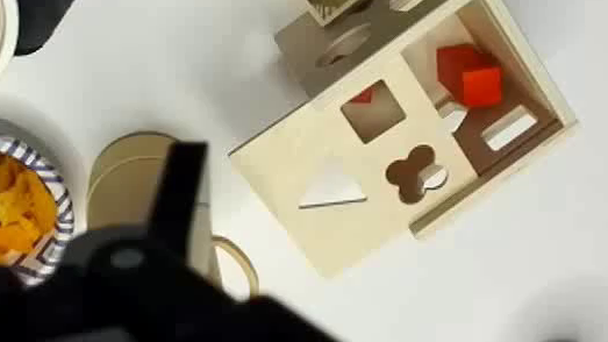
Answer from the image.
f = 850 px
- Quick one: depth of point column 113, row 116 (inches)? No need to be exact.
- 26 inches.
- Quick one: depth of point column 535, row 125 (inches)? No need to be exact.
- 24 inches.
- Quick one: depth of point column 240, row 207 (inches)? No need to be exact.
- 29 inches.
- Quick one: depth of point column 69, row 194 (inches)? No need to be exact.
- 26 inches.
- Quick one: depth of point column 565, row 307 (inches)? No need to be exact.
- 34 inches.
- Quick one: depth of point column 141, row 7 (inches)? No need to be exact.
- 25 inches.
